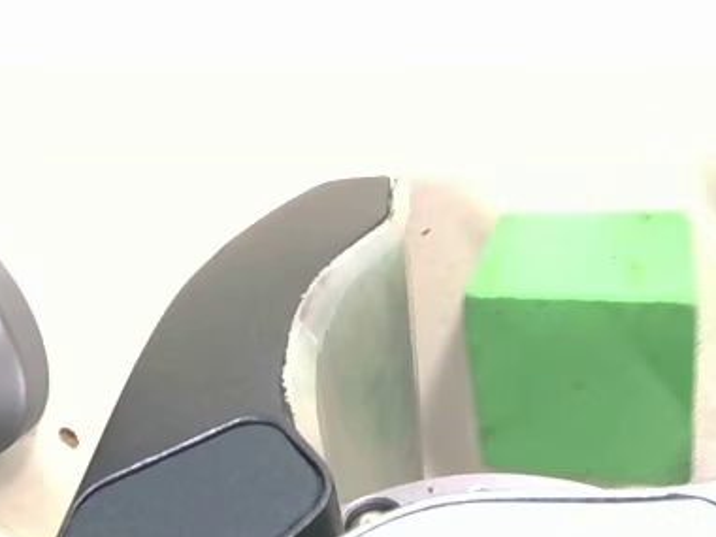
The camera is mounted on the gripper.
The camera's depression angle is 56°.
